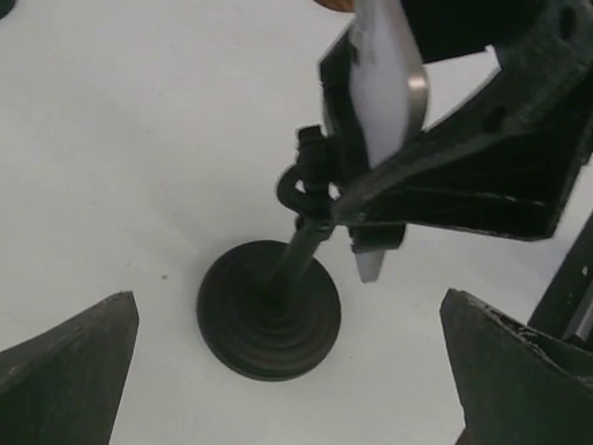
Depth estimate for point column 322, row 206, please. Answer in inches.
About 11.0 inches from the camera.
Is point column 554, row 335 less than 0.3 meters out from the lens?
no
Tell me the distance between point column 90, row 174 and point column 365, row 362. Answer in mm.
Around 273 millimeters, point to point.
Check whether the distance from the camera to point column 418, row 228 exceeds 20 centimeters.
yes
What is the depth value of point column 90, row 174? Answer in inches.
Approximately 17.3 inches.
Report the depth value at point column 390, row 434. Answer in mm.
390 millimeters or so.
